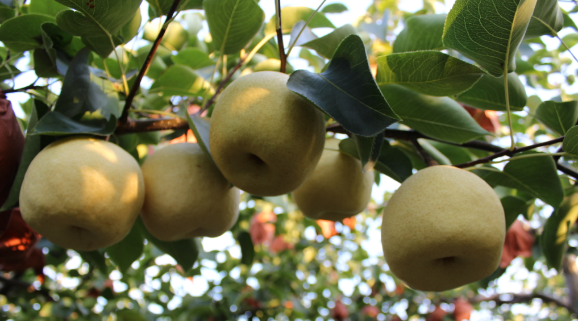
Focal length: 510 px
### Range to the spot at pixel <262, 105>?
32 cm

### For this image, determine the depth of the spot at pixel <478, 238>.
32 cm

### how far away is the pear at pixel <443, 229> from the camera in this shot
32 cm

